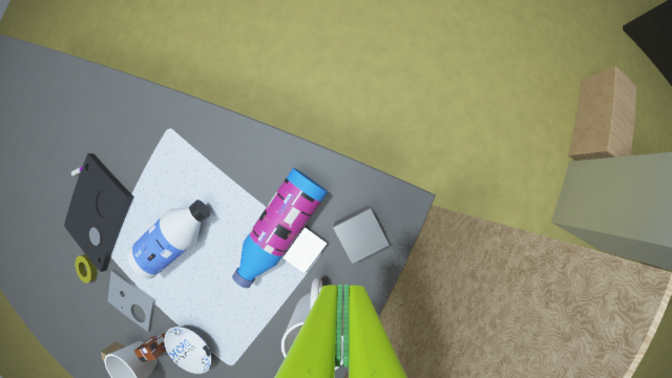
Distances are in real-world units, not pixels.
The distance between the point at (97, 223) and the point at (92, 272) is 4.3 in.
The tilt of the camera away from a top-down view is 3 degrees.
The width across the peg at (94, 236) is 1.3 in.
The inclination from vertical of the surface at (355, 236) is 90 degrees.
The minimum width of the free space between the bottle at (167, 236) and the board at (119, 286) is 2.4 in.
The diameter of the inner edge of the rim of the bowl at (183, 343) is 3.6 in.
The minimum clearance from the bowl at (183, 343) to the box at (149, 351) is 0.3 in.
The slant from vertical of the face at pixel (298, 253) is 90 degrees.
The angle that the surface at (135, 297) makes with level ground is 1 degree.
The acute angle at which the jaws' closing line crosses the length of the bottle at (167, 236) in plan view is 37 degrees.
